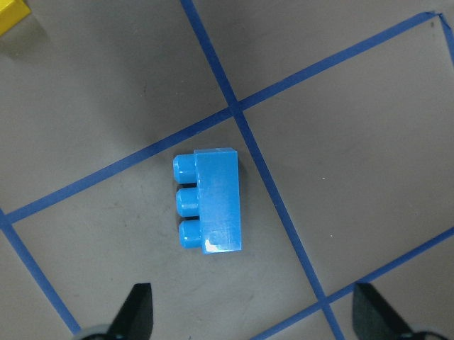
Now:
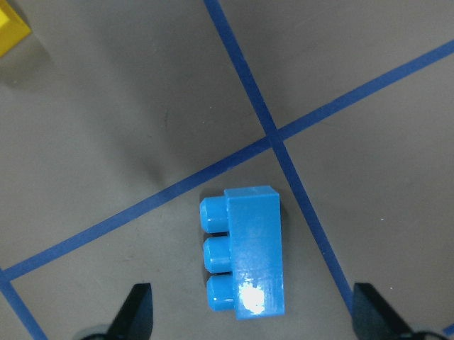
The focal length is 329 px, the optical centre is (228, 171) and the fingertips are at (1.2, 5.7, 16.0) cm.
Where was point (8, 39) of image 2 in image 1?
[11, 18]
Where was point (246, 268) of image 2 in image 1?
[210, 213]
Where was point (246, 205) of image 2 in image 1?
[210, 160]
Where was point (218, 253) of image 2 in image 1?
[188, 201]
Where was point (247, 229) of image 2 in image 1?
[211, 180]
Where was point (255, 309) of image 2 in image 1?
[217, 247]
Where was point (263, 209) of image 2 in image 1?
[224, 163]
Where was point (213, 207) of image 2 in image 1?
[184, 162]
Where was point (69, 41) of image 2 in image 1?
[63, 21]
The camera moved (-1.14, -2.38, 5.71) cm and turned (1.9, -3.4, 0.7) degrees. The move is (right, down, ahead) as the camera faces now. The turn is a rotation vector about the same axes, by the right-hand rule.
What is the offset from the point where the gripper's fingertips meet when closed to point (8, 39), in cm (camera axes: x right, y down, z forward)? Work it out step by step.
In image 1: (11, 18)
Lens distortion: small
With the camera's turn undone = (11, 18) rotated by (-1.9, 3.4, -0.7) degrees = (39, 39)
Parallax in x = 39 - 8 = 31 px
Pixels from centre = 39 - 228 = -189 px
Depth = (focal length * move right - pixels from centre * move ahead) / parallax = (329 * (-1.14) - (-189) * 5.71) / 31 = (-375.06 - (-1079.19)) / 31 = 704.13 / 31 = 22.7 cm
Right of the camera ≈ -15.3 cm
Down from the camera ≈ -9.2 cm
From the fingertips = (right, down, depth) - fingertips = (-15.3, -9.2, 22.7) - (1.2, 5.7, 16.0) = (-16.5, -14.9, 6.7) cm
Would closing now pinch that exact spot? no
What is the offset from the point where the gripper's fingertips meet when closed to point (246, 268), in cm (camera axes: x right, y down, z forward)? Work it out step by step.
In image 1: (210, 213)
Lens distortion: small
With the camera's turn undone = (210, 213) rotated by (-1.9, 3.4, -0.7) degrees = (230, 224)
Parallax in y = 224 - 268 = -44 px
Pixels from centre = 224 - 171 = 53 px
Depth = (focal length * move down - pixels from centre * move ahead) / parallax = (329 * (-2.38) - 53 * 5.71) / (-44) = (-783.02 - 302.63) / (-44) = -1085.65 / (-44) = 24.7 cm
Right of the camera = (x - centre x) * depth / focal length = (246 - 228) * 24.7 / 329 = 1.4 cm
Down from the camera = (y - centre y) * depth / focal length = (268 - 171) * 24.7 / 329 = 7.3 cm
From the fingertips = (right, down, depth) - fingertips = (1.4, 7.3, 24.7) - (1.2, 5.7, 16.0) = (0.2, 1.6, 8.7) cm
Would closing now pinch that exact spot? no
